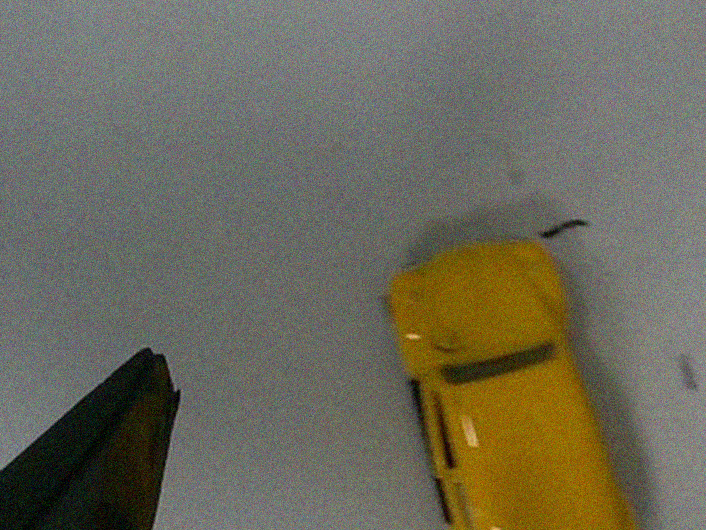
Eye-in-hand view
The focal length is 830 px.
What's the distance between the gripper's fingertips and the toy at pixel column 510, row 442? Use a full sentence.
The toy at pixel column 510, row 442 is located 4.0 inches from the end effector's fingertips.
